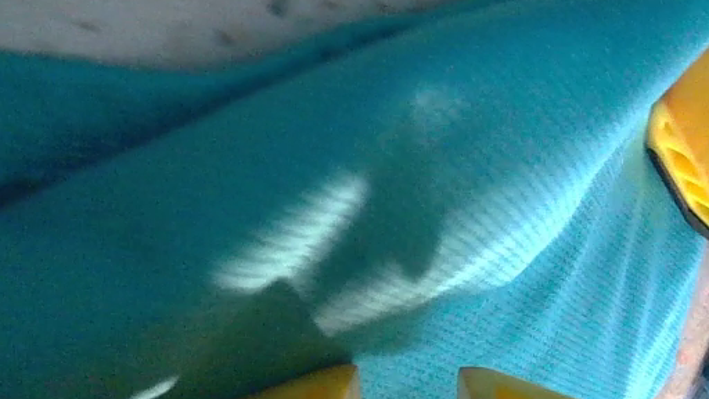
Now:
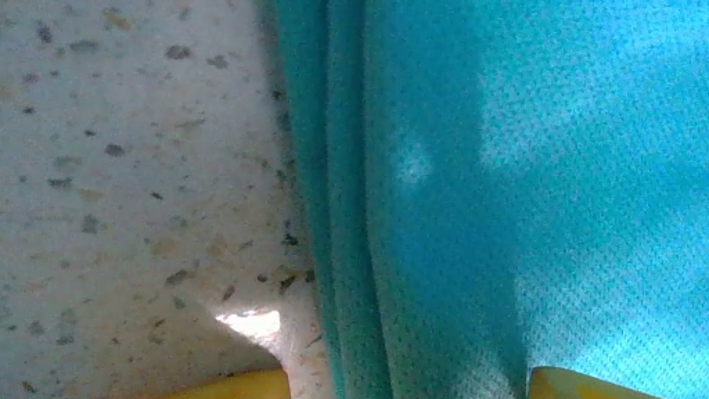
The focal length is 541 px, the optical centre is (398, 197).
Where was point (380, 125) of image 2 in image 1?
moved
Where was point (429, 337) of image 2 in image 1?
moved
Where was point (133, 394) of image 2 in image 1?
moved
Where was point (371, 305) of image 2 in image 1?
moved
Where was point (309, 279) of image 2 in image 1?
moved
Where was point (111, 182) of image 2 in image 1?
out of view
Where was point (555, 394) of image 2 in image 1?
on the gripper
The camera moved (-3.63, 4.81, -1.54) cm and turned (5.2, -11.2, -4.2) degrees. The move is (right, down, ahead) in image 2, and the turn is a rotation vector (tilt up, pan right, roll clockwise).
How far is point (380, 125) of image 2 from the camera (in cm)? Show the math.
In image 1: it moved, so can't triangulate
Depth: about 7.2 cm
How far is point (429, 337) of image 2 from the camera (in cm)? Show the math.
In image 1: it moved, so can't triangulate
Depth: about 8.2 cm
